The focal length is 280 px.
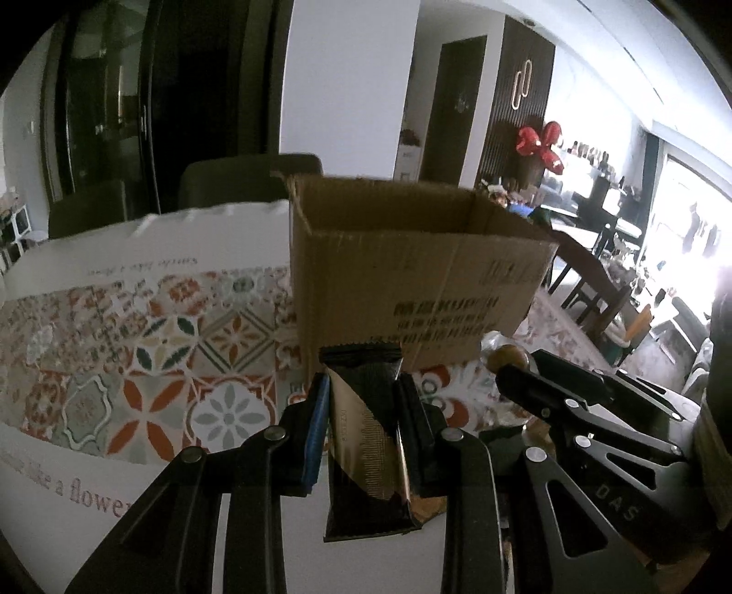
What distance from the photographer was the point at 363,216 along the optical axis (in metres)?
0.30

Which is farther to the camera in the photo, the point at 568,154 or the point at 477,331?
the point at 568,154

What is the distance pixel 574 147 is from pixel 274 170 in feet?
10.55

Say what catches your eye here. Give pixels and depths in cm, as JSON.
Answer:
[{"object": "open cardboard box", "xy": [412, 274], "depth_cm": 18.9}, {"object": "patterned floral cloth", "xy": [151, 347], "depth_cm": 25.4}]

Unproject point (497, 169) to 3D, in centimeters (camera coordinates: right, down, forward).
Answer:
(128.7, -134.3, 221.3)

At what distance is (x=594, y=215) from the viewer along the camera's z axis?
251.8 cm

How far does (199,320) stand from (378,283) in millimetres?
237

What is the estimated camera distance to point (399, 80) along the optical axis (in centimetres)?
102.9

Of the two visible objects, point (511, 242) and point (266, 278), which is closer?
point (511, 242)

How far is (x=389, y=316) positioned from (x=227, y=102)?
60.85 inches

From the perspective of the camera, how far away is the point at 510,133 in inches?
77.12

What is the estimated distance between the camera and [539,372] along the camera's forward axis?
14.3cm

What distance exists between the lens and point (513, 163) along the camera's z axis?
216.7 centimetres

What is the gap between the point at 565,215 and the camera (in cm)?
254.3

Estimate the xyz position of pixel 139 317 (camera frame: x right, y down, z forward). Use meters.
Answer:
(-0.293, 0.009, 0.285)

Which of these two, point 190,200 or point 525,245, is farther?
point 190,200

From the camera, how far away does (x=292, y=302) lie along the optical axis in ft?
1.13

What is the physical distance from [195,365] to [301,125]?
1.26 meters
